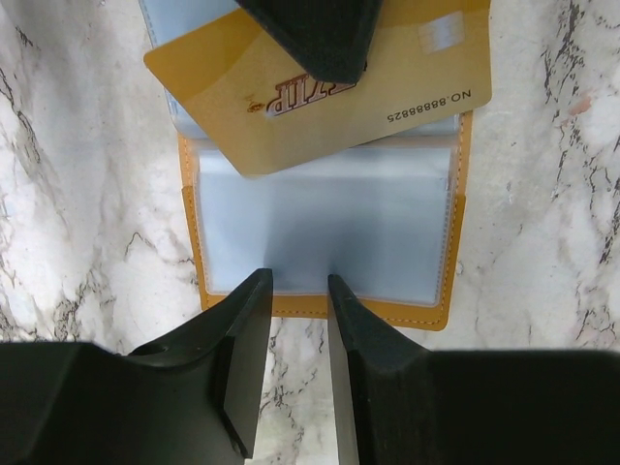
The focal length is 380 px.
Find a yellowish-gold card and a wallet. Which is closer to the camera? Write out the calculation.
Yellowish-gold card: at (272, 118), depth ~ 11.5 cm
Wallet: at (369, 213), depth ~ 13.7 cm
Comparison: 11.5 < 13.7
Closer to the camera: yellowish-gold card
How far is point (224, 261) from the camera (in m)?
0.16
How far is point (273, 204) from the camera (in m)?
0.14
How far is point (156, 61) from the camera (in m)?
0.10
